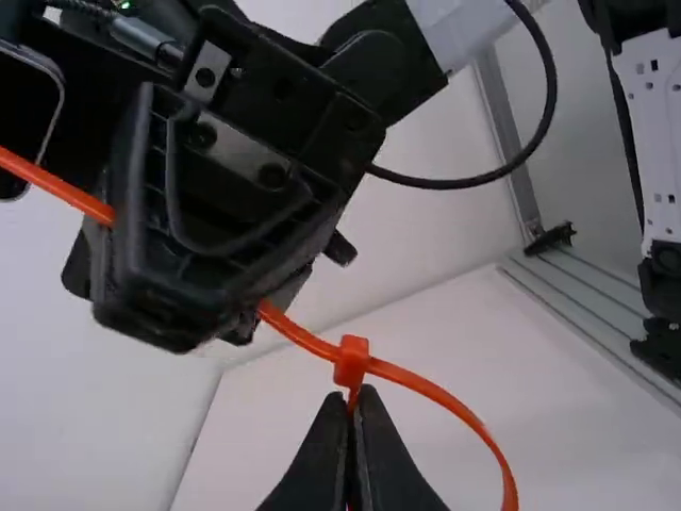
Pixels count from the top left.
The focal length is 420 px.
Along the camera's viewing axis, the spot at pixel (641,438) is 42.8 centimetres out.
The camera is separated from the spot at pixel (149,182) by 8.0 centimetres.
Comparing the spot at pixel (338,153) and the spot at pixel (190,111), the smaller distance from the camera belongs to the spot at pixel (190,111).
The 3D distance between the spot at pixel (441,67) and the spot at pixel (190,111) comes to 15.8 centimetres.
